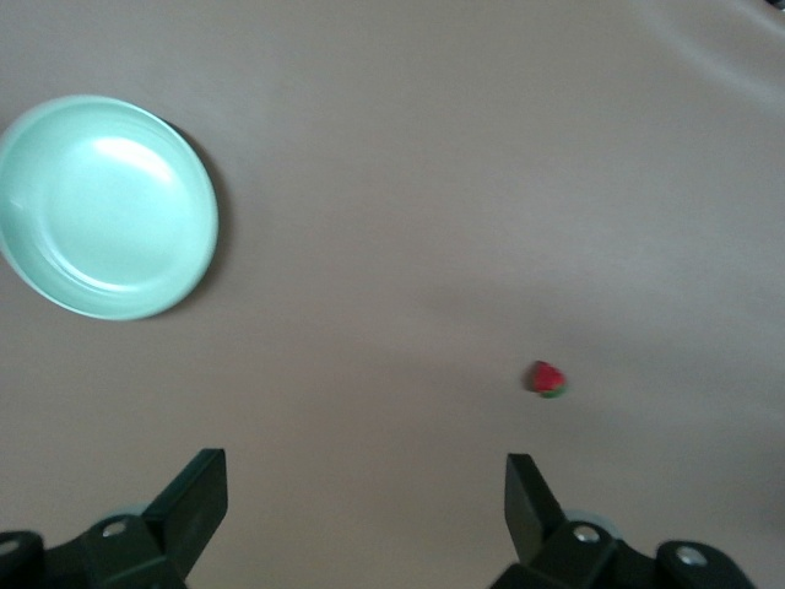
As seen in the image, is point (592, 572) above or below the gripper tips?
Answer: In the image, point (592, 572) is below the gripper tips.
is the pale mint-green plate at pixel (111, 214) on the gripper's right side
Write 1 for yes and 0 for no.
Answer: 0
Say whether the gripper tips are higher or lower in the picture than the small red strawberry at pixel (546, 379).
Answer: In the picture, the gripper tips appear lower than the small red strawberry at pixel (546, 379).
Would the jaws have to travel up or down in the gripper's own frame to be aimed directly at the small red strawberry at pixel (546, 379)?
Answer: Shift down.
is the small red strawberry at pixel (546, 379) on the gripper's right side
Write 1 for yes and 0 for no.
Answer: 1
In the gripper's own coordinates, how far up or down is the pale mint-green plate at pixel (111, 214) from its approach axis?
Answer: Go 11.8 cm up.
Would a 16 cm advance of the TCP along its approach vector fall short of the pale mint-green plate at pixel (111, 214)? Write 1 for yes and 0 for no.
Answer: 1
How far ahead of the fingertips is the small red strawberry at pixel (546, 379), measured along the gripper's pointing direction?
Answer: Still 32.2 cm.
